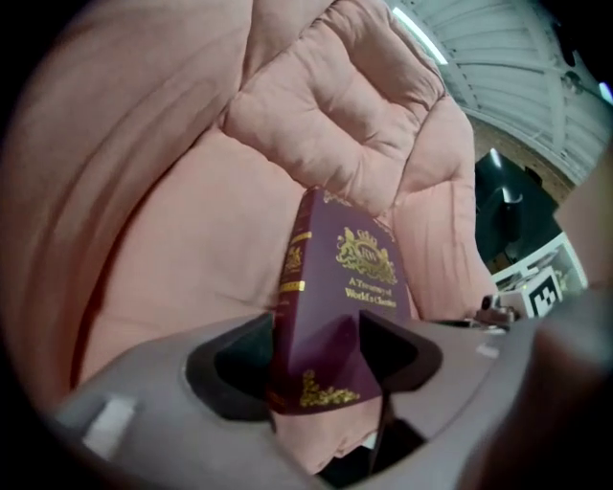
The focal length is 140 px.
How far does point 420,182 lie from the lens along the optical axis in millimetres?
267

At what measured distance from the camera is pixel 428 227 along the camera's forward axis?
237 mm

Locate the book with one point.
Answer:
(349,277)

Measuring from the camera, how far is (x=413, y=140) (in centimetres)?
25.0

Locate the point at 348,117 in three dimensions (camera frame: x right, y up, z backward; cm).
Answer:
(6.4, 22.7, -20.5)

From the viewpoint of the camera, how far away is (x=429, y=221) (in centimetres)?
23.7

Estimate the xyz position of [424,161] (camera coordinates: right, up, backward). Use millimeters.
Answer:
(256, 189, -253)

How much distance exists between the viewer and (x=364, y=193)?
254 mm

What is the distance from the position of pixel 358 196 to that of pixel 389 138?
14.6 cm

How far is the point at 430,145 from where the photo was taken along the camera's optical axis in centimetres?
24.1

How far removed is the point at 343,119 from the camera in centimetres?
20.9

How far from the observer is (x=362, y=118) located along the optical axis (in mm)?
204
